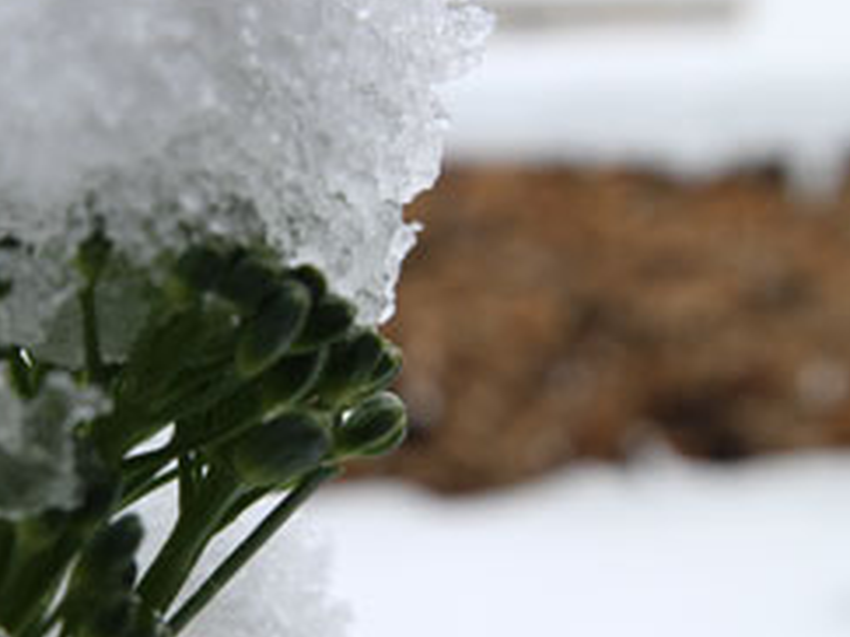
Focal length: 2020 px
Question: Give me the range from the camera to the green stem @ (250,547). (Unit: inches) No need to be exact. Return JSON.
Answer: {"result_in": 7}

